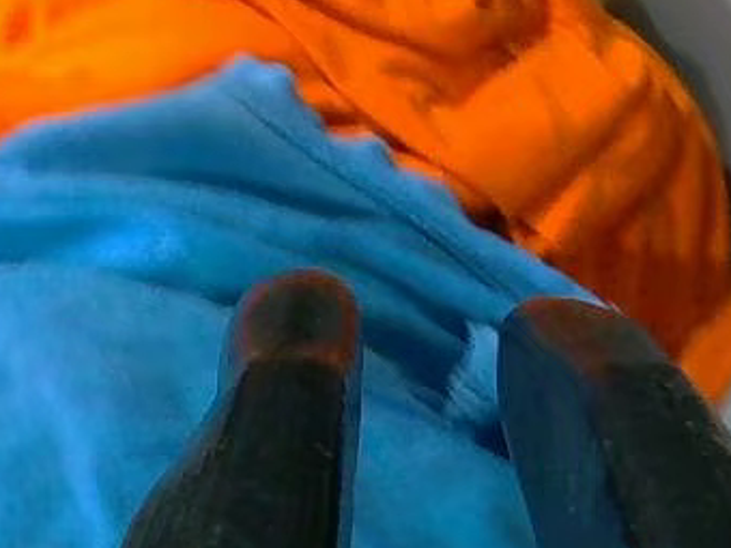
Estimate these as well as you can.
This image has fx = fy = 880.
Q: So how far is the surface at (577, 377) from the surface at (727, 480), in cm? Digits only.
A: 1.7
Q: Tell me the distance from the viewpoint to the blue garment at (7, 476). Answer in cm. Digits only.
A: 14.6
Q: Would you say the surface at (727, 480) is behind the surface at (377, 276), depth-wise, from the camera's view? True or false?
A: false
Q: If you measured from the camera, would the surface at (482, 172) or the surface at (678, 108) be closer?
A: surface at (482, 172)
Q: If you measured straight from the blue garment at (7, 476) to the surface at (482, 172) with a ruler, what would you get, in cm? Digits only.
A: 13.9
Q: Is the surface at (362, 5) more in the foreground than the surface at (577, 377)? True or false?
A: false
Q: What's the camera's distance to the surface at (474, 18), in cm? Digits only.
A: 24.6
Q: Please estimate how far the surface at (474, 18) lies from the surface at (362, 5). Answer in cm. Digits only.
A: 3.2
